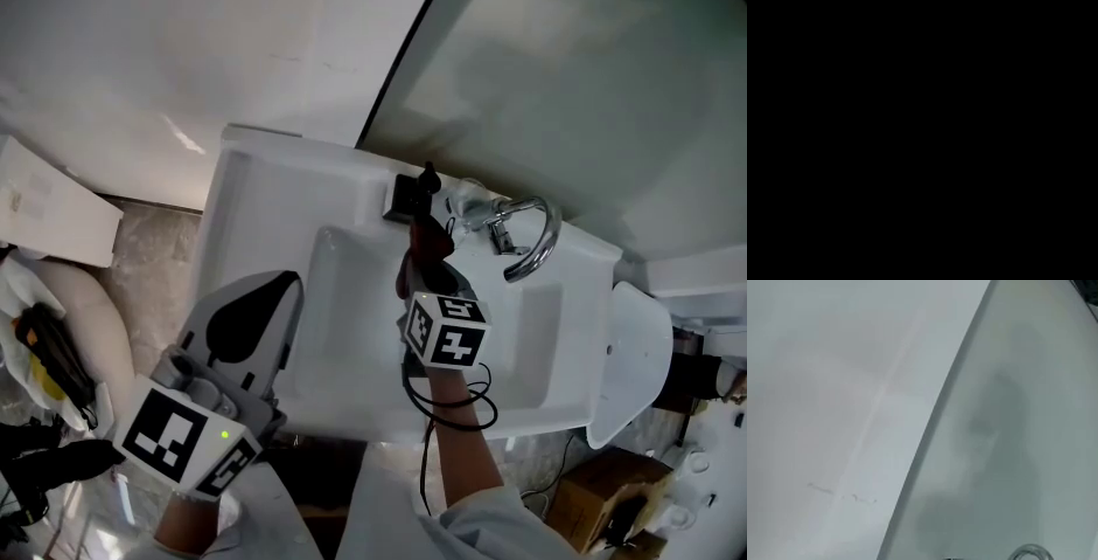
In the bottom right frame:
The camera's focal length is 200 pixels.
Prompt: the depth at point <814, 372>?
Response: Point <814, 372> is at a depth of 31.9 cm.

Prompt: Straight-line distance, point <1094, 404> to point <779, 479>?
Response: The 3D distance between point <1094, 404> and point <779, 479> comes to 142.9 cm.

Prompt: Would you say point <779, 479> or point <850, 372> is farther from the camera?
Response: Seen from the camera, of point <779, 479> and point <850, 372> the further one is point <850, 372>.

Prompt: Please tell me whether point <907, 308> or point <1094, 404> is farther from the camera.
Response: Depth comparison of point <907, 308> and point <1094, 404>: the farther is point <1094, 404>.

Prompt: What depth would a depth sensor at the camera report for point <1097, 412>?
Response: As far as I can tell, point <1097, 412> is 97.8 cm from the camera.

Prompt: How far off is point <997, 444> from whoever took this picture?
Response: In this image, the depth of point <997, 444> is roughly 62.8 cm.

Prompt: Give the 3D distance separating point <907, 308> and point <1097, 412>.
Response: Measured in 3D, the distance from point <907, 308> to point <1097, 412> is 123.3 cm.

